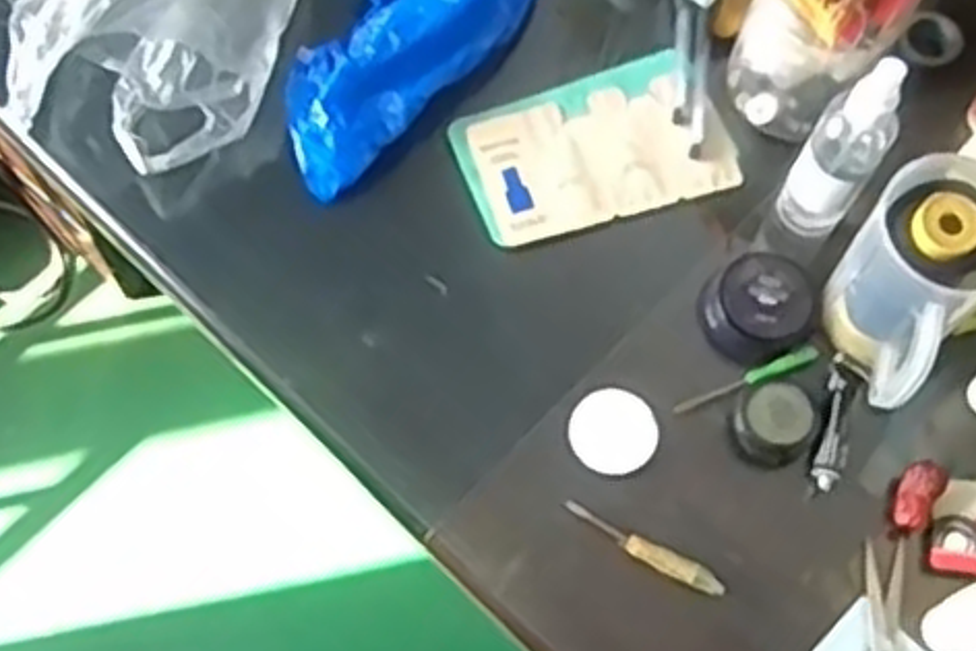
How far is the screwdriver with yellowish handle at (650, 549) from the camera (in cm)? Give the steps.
Edge pixels: (566, 510), (725, 589)
Physical size ≈ 9.8 cm
Apparent size = √((725 - 566)² + (589 - 510)²) = 178 px
Focal length ≈ 1240 px
Distance = focal length × physical size / apparent size = 1240 × 9.8 / 178 = 68.3 cm
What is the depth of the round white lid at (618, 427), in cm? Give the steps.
Edge pixels: (565, 432), (660, 432)
Physical size ≈ 5.4 cm
Apparent size = 660 - 565 = 95 px
Distance = focal length × physical size / apparent size = 1240 × 5.4 / 95 = 70.5 cm
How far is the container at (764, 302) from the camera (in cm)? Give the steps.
Edge pixels: (696, 309), (815, 309)
Physical size ≈ 6.9 cm
Apparent size = 815 - 696 = 119 px
Distance = focal length × physical size / apparent size = 1240 × 6.9 / 119 = 71.9 cm
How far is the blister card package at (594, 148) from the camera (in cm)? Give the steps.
Edge pixels: (472, 200), (720, 113)
Physical size ≈ 16.3 cm
Apparent size = √((720 - 472)² + (200 - 113)²) = 263 px
Distance = focal length × physical size / apparent size = 1240 × 16.3 / 263 = 76.9 cm
